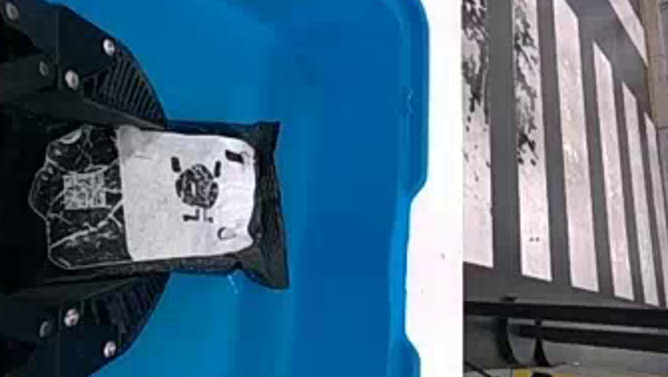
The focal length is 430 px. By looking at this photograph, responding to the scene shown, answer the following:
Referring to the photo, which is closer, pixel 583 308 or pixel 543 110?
pixel 583 308

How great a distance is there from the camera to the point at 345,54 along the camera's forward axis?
0.903 ft

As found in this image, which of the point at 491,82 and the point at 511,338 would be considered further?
the point at 491,82

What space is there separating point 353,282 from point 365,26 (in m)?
0.151

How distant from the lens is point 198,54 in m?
0.234

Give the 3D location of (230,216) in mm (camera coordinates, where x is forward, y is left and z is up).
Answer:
(199, 48, -13)

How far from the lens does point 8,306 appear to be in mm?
99

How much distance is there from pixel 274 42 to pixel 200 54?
5.5 cm

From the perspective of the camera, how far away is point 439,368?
0.360 metres

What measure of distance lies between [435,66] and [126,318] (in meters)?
0.365

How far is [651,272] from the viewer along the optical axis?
14.646ft

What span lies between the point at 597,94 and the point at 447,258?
4247mm

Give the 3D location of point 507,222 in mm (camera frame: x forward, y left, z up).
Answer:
(2304, -897, -177)

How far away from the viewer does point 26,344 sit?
0.106m

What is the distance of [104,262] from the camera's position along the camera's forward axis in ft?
0.481

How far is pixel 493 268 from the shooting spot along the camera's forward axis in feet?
6.981

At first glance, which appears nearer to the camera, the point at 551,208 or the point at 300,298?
the point at 300,298

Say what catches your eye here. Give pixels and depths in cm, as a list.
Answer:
- white-labelled black packet [190, 198]: 18.3 cm
